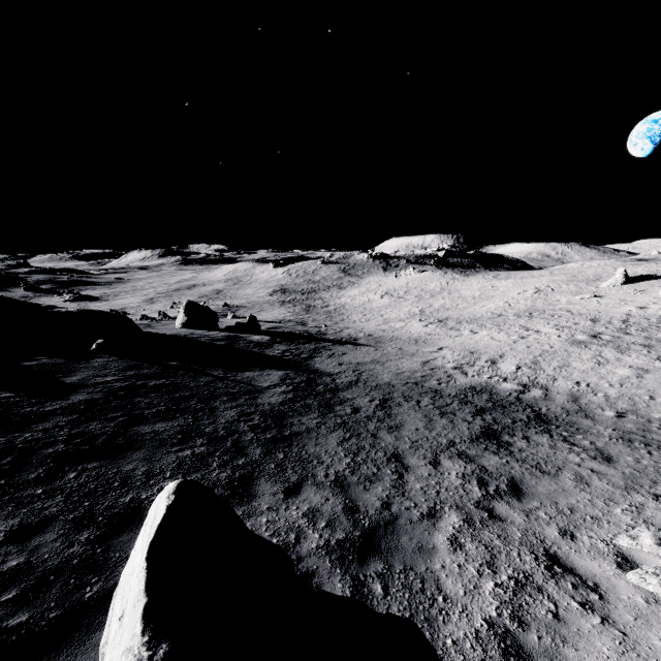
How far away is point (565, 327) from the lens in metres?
28.1

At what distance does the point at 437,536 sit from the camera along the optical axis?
602cm

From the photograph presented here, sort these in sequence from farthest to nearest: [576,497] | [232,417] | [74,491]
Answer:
[232,417]
[576,497]
[74,491]

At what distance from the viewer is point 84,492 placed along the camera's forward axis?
5867 millimetres

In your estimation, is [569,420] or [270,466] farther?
[569,420]

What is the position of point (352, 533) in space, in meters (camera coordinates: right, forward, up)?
(0.39, 5.86, -3.60)

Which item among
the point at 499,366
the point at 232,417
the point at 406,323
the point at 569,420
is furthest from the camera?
the point at 406,323

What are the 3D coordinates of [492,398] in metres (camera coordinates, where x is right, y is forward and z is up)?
(7.44, 15.22, -3.12)

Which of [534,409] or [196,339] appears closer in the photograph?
[534,409]

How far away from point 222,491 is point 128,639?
537 centimetres

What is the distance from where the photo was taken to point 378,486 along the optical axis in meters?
7.49

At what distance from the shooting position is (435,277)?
255ft

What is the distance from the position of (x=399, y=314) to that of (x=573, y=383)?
36670 millimetres

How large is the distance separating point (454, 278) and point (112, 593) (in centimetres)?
7799

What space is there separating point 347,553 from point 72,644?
3.55m

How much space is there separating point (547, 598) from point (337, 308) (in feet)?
201

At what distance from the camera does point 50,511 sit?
529 centimetres

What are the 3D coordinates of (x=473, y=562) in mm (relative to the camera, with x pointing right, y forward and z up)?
(2342, 5410, -3796)

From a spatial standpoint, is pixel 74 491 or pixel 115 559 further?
pixel 74 491

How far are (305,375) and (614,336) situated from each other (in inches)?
901

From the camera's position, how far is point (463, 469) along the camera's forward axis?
866 centimetres

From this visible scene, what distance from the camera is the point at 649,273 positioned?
44.7 m

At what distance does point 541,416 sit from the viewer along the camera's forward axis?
13219 millimetres
